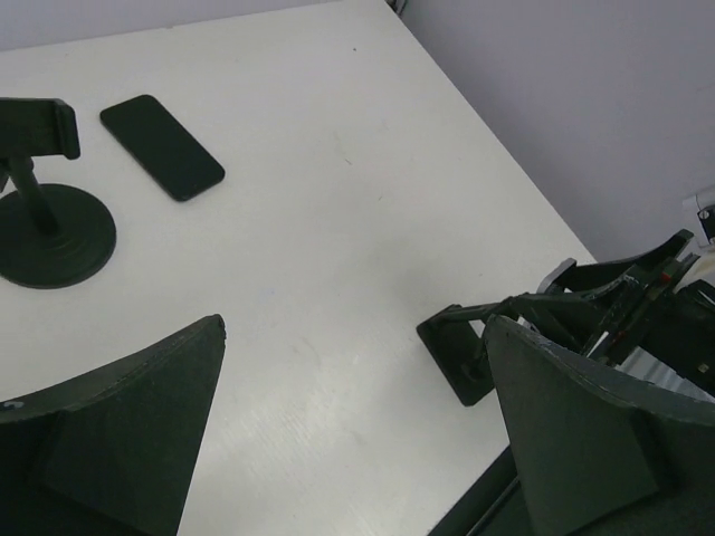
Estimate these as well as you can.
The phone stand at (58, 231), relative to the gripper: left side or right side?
Left, I think.
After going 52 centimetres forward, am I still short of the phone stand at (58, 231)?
No
